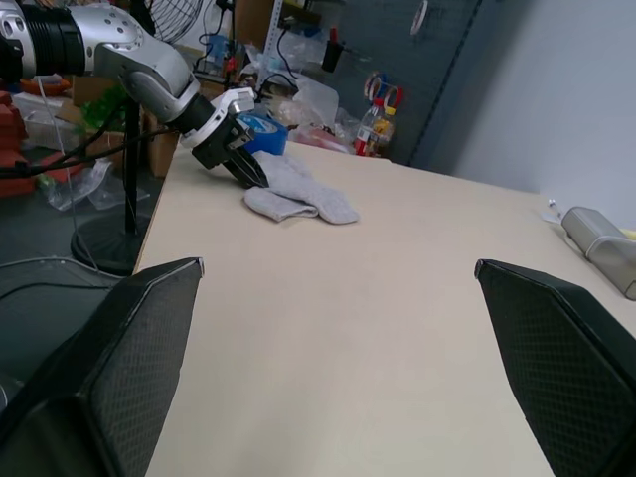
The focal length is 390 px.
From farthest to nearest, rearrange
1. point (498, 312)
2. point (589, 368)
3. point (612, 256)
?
point (612, 256) > point (498, 312) > point (589, 368)

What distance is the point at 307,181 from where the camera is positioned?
543mm

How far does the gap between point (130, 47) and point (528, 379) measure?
42.3cm

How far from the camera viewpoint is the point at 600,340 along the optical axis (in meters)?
0.062

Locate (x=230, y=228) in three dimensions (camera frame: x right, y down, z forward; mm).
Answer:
(-89, -9, 404)

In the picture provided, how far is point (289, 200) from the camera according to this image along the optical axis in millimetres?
487

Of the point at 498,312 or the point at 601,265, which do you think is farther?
the point at 601,265

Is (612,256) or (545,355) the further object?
(612,256)

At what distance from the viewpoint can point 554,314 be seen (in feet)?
0.234

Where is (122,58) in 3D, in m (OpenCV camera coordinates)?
(-0.182, -0.169, 0.365)

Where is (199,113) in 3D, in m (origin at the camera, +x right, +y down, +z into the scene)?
(-0.126, -0.133, 0.420)

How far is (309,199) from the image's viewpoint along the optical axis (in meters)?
0.492

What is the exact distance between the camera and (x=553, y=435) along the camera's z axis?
0.228ft

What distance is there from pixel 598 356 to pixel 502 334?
0.031 metres

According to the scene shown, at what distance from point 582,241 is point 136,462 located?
72.0cm

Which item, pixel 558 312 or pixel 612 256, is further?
pixel 612 256

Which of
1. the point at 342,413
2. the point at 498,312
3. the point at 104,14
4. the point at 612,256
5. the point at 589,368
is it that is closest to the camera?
the point at 589,368

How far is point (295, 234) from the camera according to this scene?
0.427 metres

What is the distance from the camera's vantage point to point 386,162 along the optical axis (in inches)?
29.50

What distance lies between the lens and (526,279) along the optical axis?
8.2 cm

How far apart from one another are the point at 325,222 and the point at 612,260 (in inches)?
17.19

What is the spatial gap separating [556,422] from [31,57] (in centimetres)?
42.8

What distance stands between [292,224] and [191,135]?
0.481 ft
